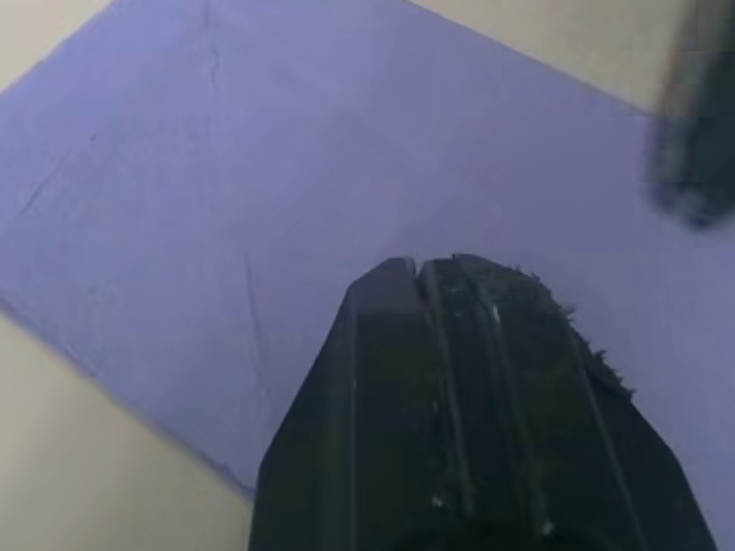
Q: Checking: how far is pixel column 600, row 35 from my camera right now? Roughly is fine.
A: 12 cm
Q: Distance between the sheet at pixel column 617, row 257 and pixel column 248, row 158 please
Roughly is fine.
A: 5 cm
